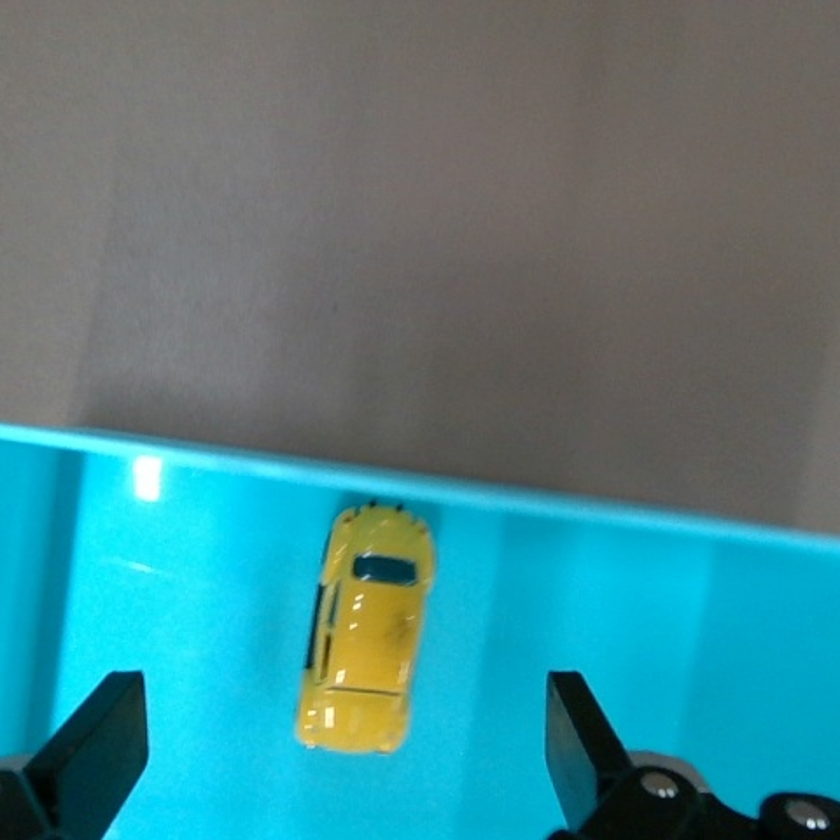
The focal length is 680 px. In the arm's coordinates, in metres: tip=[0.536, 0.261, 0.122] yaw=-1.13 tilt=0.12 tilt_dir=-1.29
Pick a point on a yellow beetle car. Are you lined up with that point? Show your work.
Yellow beetle car: at (378, 560)
Where the gripper would land: (334, 562)
Gap right in the image ≈ 0.017 m
Gap up in the image ≈ 0.002 m
Image right, in the arm's axes = (cos(yaw), sin(yaw)) = (cos(-1.13), sin(-1.13)) = (0.427, -0.904)
Image up, in the arm's axes = (-sin(yaw), cos(yaw)) = (0.904, 0.427)
Move = gap right · image right + gap up · image up = 0.017 · (0.427, -0.904) + 0.002 · (0.904, 0.427) = (0.009, -0.015) m
Target = tip + move = (0.536, 0.261) + (0.009, -0.015) = (0.545, 0.246) m
Distance to move = √(0.009² + (-0.015)²) = 0.017 m
Lined up (within 0.02 m)? 0.017 < 0.02, so yes
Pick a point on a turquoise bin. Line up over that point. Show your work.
Turquoise bin: at (56, 559)
Where the gripper would land: (334, 562)
Gap right in the image ≈ -0.113 m
Gap up in the image ≈ -0.001 m
Image right, in the arm's axes = (cos(yaw), sin(yaw)) = (cos(-1.13), sin(-1.13)) = (0.427, -0.904)
Image up, in the arm's axes = (-sin(yaw), cos(yaw)) = (0.904, 0.427)
Move = gap right · image right + gap up · image up = -0.113 · (0.427, -0.904) + (-0.001) · (0.904, 0.427) = (-0.049, 0.102) m
Target = tip + move = (0.536, 0.261) + (-0.049, 0.102) = (0.487, 0.363) m
Distance to move = √((-0.049)² + 0.102²) = 0.113 m
Already lined up (within 0.02 m)? 0.113 ≥ 0.02, so no
